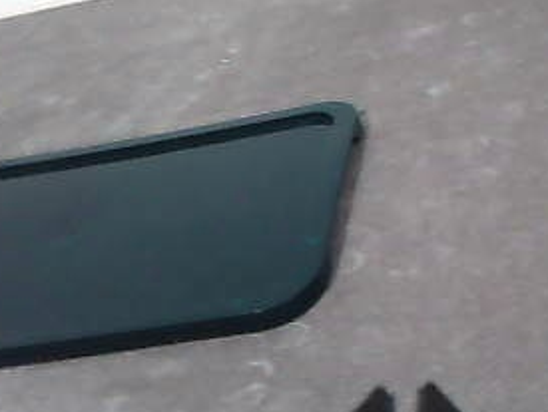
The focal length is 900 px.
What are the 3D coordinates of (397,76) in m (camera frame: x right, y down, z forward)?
(0.067, -0.071, 0.486)

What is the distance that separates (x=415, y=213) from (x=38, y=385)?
16.1 cm

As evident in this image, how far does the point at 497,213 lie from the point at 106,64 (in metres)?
0.363

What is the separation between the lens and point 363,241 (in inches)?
14.52

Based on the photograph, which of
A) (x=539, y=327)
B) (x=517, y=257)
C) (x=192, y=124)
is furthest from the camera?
(x=192, y=124)

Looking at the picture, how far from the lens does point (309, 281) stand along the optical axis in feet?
1.127

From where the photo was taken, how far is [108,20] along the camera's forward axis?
2.362ft

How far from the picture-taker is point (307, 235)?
374 mm

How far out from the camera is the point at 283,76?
53.2cm

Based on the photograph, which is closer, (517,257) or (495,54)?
(517,257)

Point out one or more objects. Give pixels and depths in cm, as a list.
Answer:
- black tray (76, 249): 42.9 cm

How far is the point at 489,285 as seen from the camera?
1.051 feet

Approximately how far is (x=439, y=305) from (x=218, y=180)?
15.8 cm

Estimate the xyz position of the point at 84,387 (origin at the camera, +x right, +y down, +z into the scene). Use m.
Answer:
(-0.069, 0.068, 0.349)

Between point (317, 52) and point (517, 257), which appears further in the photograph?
point (317, 52)

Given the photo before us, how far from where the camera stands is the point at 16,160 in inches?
20.72

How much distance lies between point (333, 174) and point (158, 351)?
114mm

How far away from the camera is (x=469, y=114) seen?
0.428 meters
